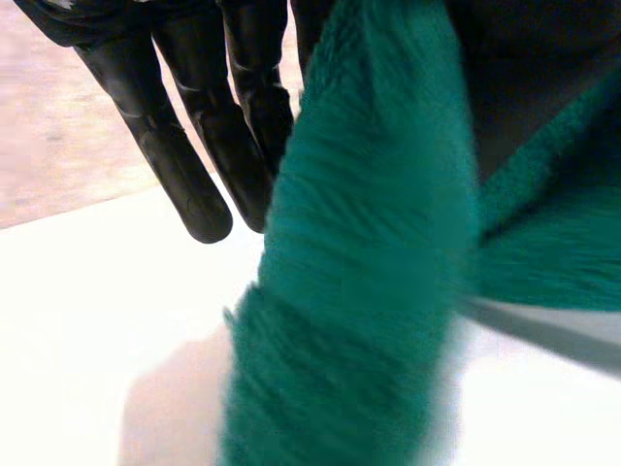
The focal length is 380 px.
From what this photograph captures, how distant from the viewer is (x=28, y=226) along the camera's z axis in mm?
479

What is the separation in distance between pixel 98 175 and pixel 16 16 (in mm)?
204

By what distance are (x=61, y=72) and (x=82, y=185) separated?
149 millimetres

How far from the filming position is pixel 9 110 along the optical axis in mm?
480

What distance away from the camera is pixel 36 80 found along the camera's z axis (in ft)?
1.587

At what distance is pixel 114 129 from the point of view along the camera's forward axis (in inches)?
21.09

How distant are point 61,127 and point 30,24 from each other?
0.123 metres

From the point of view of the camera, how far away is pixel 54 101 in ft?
1.631

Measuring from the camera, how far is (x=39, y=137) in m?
0.500

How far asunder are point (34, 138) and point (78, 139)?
50 mm

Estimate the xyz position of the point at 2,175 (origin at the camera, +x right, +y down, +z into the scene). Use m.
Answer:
(-0.404, -0.080, 0.493)

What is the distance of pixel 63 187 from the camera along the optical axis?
20.71 inches

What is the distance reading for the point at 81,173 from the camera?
531 mm

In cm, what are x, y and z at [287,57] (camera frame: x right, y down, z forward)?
(-3.8, -28.8, 61.3)

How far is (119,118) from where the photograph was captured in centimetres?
53.5

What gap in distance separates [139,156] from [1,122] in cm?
16.3

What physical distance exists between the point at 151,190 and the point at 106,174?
0.074 m

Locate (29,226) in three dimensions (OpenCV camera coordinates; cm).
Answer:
(-35.6, -1.2, 47.7)
